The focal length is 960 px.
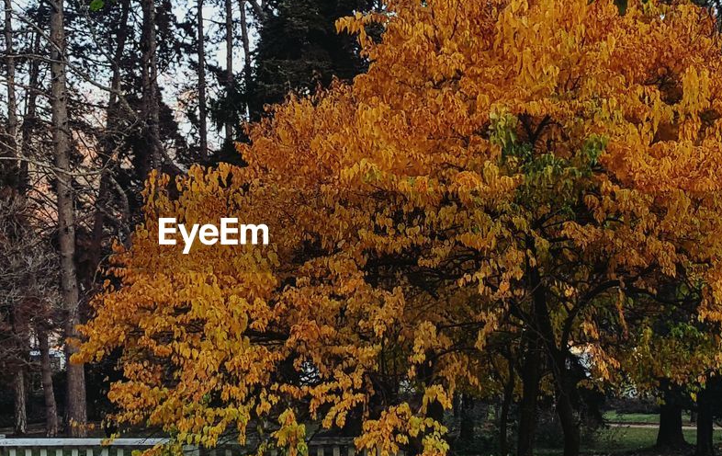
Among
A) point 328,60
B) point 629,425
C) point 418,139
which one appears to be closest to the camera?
point 418,139

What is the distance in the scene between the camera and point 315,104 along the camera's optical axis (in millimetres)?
15639

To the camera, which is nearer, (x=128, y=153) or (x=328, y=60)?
(x=328, y=60)

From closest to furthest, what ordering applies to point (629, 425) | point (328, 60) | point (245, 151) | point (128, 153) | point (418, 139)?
point (418, 139)
point (245, 151)
point (328, 60)
point (128, 153)
point (629, 425)

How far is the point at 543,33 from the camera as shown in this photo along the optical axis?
32.6ft

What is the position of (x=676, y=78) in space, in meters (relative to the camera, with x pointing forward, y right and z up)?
(10.98, 3.52, 1.67)

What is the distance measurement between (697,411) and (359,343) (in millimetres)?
16504

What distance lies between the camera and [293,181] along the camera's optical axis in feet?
37.2

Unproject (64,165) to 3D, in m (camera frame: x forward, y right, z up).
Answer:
(20.75, -6.49, 1.36)

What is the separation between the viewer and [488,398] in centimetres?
1679

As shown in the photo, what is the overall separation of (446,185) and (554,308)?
127 inches

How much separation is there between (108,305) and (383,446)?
11.3 feet

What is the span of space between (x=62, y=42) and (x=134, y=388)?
13.2 metres

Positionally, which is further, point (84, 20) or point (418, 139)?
point (84, 20)

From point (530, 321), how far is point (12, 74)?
2173cm

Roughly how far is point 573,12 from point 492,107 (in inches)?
53.7

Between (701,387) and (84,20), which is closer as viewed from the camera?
(701,387)

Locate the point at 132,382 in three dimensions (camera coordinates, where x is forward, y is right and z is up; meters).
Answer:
(10.35, -2.49, -1.69)

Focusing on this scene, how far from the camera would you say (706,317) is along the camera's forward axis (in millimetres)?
10699

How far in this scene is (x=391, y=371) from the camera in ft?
38.5

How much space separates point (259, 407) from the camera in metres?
10.2

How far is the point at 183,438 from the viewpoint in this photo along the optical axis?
10.0 m

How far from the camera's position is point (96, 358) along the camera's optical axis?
11.1 metres
